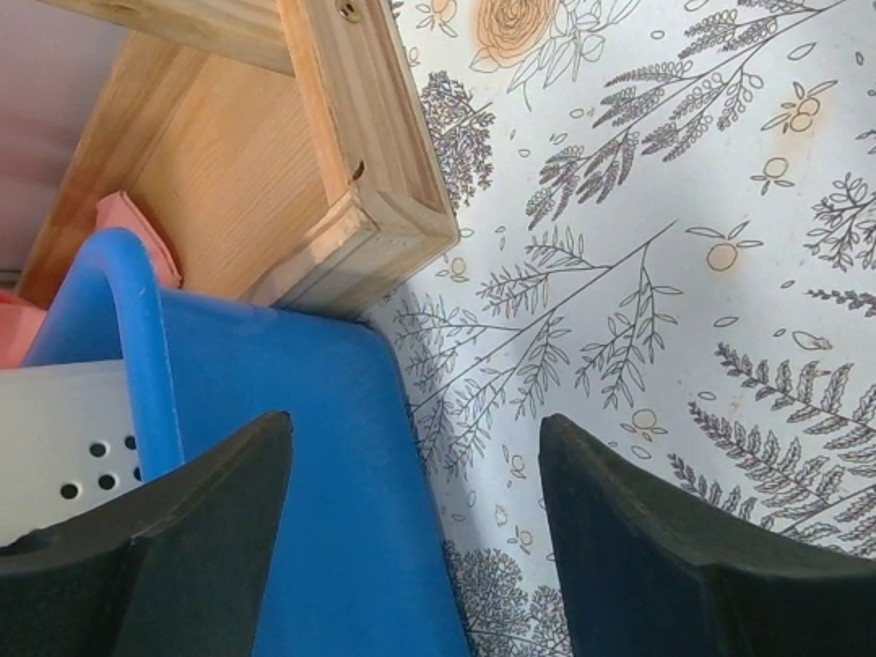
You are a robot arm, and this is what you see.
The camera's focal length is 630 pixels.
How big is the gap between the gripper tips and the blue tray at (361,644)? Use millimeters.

102

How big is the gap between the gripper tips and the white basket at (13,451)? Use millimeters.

116

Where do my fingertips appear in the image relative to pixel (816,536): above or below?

above

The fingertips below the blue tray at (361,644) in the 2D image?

no

